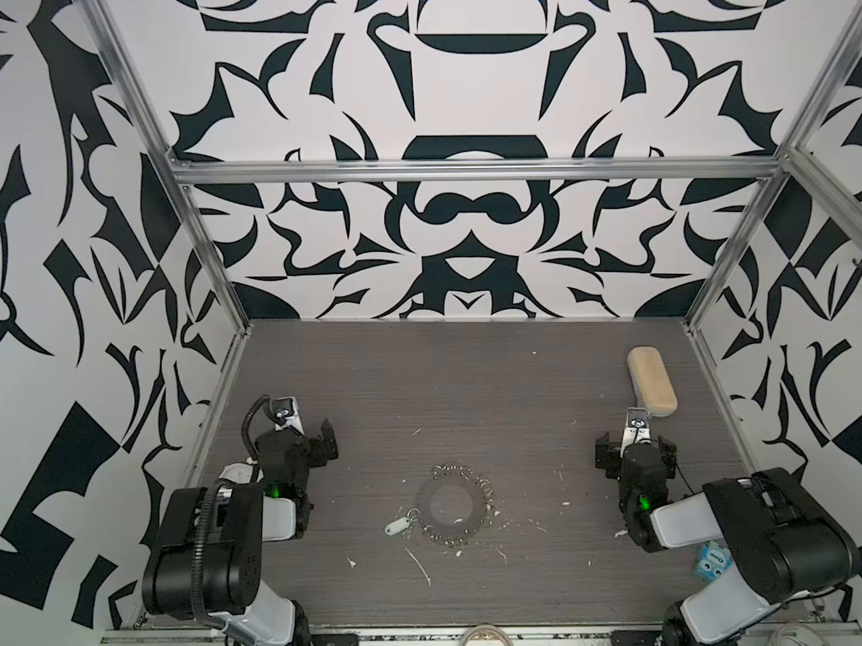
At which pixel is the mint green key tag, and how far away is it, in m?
(394, 527), 0.892 m
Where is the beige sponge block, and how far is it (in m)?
(654, 390), 1.059 m
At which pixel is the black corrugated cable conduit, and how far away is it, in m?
(198, 540), 0.431 m
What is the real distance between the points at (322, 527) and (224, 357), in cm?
56.6
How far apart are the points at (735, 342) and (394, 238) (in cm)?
83.1
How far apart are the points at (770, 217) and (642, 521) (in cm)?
73.0
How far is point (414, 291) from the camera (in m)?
1.207
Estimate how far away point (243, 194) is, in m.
1.000
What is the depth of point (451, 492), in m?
0.937
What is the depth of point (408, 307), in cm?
124.3
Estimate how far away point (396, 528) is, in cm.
88.8
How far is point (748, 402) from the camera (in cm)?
106.8
